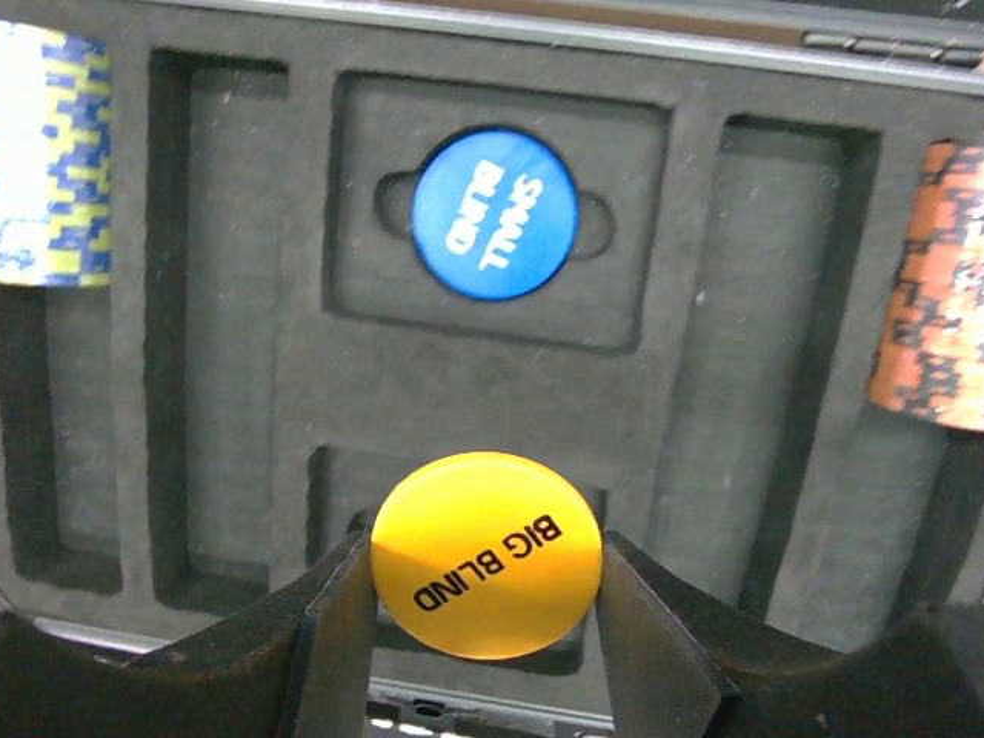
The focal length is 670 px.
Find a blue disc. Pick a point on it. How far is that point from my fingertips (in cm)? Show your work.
Where the fingertips would meet: at (488, 542), depth ≈ 14.6 cm
Blue disc: at (494, 208), depth ≈ 19.8 cm
Forward = object depth - fingertip depth = 19.8 - 14.6 = 5.2 cm
Right of the fingertips ≈ 0.1 cm
Down from the fingertips ≈ -8.6 cm
Total distance = √(forward² + right² + down²) = √(5.2² + 0.1² + (-8.6)²) = 10.1 cm
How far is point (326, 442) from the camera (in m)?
0.202
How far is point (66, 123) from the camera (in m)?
0.178
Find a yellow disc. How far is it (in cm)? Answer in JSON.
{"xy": [485, 545], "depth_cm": 13.3}
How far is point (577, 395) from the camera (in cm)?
19.1
